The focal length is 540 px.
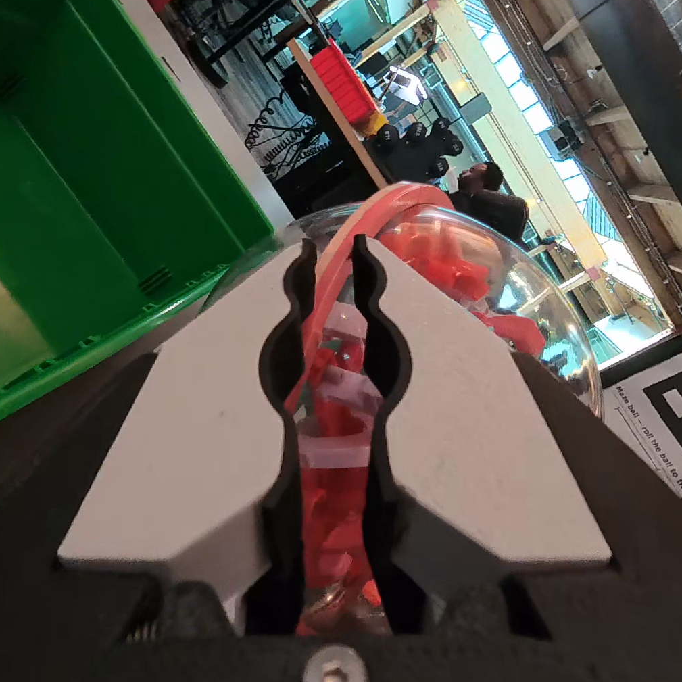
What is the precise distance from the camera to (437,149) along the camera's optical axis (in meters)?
1.930

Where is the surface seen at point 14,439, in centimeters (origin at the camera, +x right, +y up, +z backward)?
(-14.2, -4.2, -24.0)

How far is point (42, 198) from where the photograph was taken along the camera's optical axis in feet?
1.091

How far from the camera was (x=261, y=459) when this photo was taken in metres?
0.076

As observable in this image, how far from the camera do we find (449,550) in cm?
6.8

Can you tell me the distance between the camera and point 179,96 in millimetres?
342

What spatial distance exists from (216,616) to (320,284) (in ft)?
0.295

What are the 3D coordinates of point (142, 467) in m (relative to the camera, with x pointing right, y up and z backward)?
(-0.027, -0.017, -0.075)

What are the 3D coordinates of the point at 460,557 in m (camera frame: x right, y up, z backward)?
(0.014, -0.026, -0.067)

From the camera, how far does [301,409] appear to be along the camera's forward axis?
146 millimetres

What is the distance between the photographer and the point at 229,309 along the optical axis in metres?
0.105

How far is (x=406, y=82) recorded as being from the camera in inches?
136.25

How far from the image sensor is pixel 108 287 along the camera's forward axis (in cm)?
34.5
